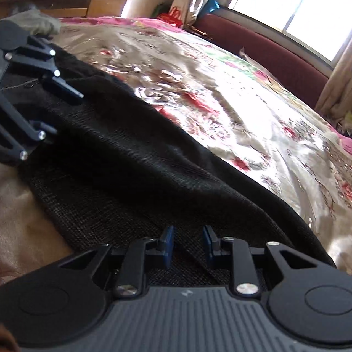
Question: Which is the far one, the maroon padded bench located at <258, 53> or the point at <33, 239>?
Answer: The maroon padded bench located at <258, 53> sits farther back.

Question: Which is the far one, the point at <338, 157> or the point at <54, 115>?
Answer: The point at <338, 157> sits farther back.

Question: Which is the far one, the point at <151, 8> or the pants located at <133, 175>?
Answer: The point at <151, 8> sits farther back.

